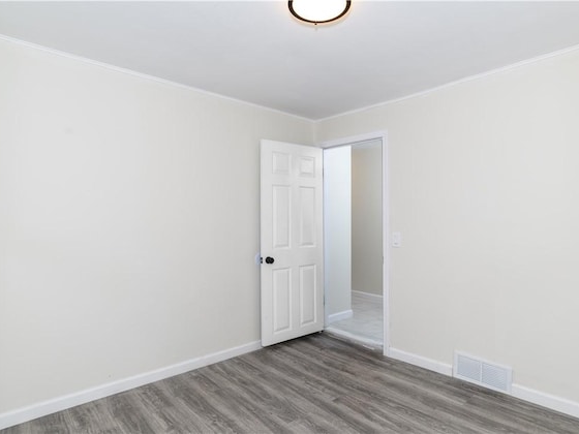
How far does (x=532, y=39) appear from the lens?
2.26 m

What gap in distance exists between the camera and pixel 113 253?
2808 millimetres

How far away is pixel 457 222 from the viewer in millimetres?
2976

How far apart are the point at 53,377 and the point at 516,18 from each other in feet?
12.3

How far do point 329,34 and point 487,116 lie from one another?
1.46 meters

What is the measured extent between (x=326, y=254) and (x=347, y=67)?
2387mm

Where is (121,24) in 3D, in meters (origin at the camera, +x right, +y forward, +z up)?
(-0.99, 2.18, 1.14)

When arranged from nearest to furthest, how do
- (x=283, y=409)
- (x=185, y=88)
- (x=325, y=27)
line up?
(x=325, y=27), (x=283, y=409), (x=185, y=88)

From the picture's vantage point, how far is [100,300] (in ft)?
9.03

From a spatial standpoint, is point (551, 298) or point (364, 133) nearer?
point (551, 298)

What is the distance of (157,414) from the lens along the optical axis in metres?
2.51

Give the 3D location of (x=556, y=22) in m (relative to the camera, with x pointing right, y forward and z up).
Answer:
(1.57, 2.05, 1.14)

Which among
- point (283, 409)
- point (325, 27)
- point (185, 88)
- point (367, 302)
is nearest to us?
point (325, 27)

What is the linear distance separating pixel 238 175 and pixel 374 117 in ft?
4.89

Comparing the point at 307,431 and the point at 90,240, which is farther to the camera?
the point at 90,240

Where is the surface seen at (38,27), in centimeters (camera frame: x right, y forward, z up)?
(-152, 226, 116)

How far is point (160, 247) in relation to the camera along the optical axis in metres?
3.05

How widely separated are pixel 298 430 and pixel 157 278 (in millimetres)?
1608

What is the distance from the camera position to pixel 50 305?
2549mm

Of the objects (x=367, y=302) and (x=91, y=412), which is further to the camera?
(x=367, y=302)

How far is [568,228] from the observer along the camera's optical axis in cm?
238

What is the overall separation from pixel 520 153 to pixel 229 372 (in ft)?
9.66

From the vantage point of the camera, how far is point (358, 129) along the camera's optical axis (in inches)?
148
